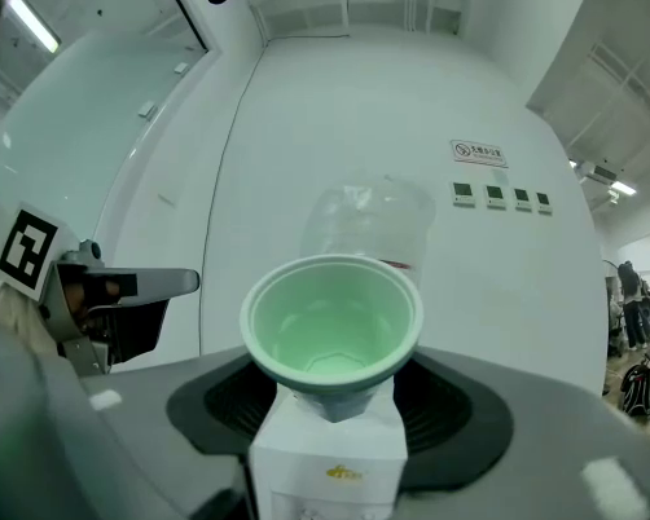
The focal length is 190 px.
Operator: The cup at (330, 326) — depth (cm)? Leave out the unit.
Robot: 11.5
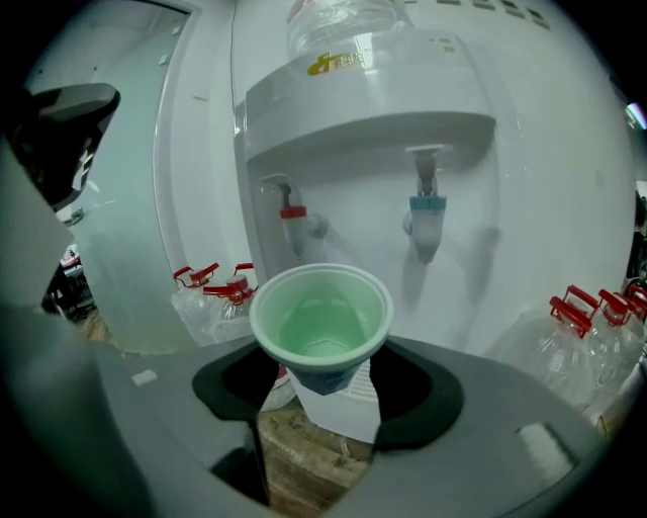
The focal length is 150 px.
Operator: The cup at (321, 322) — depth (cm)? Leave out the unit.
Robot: 9.8
